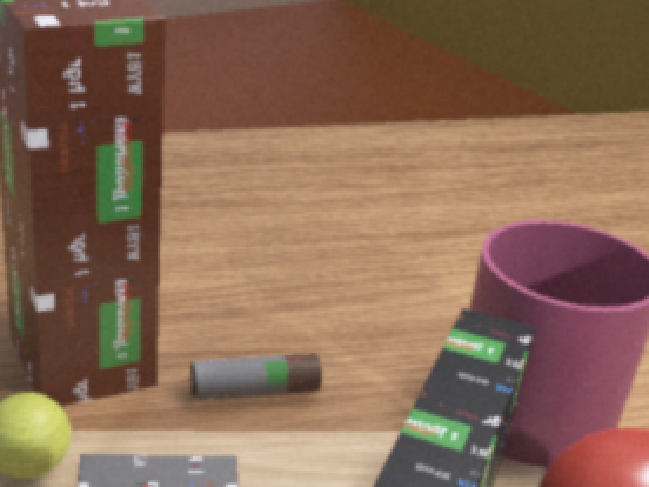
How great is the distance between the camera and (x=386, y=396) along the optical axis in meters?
0.578

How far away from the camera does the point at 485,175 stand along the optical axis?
85.2 cm

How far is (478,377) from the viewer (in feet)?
1.474

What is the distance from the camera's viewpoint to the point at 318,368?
22.15 inches

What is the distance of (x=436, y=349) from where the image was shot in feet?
2.048

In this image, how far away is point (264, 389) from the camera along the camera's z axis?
1.823 feet

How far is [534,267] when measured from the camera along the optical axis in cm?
57.9

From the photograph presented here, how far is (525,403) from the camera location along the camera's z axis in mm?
522

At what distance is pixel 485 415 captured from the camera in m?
0.426
